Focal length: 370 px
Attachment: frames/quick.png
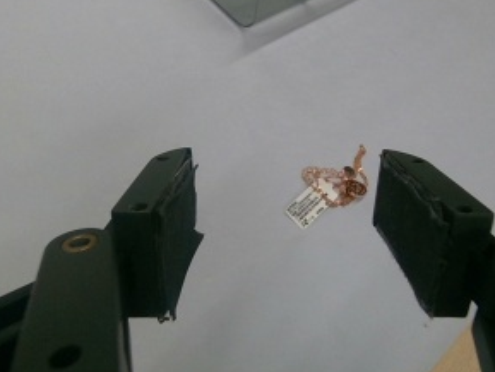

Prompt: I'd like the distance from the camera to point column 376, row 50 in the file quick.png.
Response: The camera is 27.6 centimeters from point column 376, row 50 in the file quick.png.

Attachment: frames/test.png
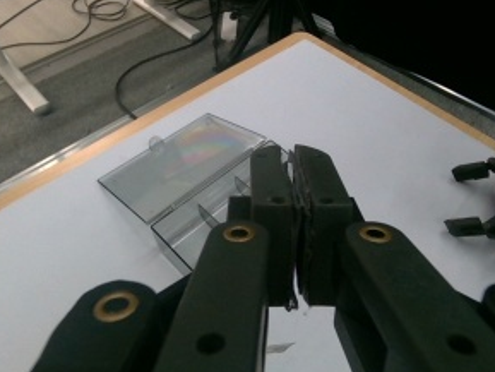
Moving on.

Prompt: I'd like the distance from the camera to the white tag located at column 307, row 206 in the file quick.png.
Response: Roughly 20.6 centimeters from the viewpoint.

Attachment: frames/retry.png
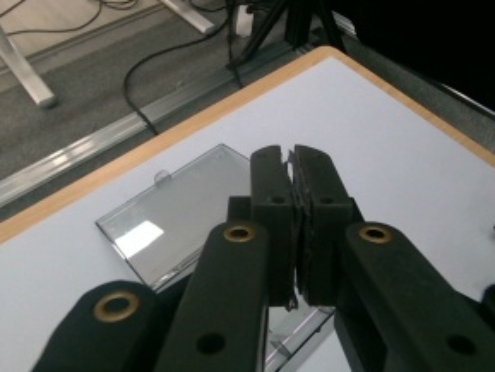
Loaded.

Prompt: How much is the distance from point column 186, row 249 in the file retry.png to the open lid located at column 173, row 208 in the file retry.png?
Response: About 5.6 centimeters, straight-line.

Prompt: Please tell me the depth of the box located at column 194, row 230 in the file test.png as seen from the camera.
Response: Somewhere near 42.9 centimeters.

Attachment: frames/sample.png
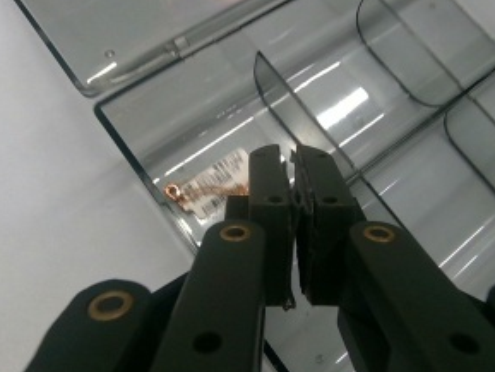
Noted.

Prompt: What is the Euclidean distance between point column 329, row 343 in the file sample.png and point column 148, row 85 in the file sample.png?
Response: Roughly 12.5 centimeters.

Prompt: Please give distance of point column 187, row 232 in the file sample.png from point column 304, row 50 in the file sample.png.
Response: Around 9.3 centimeters.

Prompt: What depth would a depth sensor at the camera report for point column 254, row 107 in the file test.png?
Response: Looks like 57.1 centimeters.

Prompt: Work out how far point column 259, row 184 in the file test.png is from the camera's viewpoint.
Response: Estimated at 9.6 centimeters.

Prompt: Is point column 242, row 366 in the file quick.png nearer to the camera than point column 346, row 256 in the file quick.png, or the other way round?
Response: Should be point column 242, row 366 in the file quick.png.

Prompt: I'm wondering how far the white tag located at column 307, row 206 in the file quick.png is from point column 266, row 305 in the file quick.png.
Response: They're about 5.9 centimeters apart.

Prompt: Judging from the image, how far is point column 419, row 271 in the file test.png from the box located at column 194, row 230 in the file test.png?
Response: Around 37.7 centimeters, point to point.

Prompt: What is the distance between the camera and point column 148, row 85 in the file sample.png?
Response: I'd say 15.5 centimeters.

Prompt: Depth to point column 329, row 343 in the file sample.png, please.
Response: Depth: 13.7 centimeters.

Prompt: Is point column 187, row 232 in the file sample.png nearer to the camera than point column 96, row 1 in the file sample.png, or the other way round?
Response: Point column 187, row 232 in the file sample.png is in front.

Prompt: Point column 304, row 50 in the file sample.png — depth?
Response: 16.3 centimeters from the camera.

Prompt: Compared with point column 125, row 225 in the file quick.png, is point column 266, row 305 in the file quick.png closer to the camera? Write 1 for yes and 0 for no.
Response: 0

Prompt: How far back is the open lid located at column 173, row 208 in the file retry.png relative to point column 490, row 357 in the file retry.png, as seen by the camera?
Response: That's about 38.5 centimeters.

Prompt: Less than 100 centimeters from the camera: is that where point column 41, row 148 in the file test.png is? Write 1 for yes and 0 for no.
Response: 0

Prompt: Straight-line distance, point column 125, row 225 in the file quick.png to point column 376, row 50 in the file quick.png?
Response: It's about 25.7 centimeters.

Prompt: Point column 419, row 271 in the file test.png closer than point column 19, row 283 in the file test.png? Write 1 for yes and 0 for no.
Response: 1

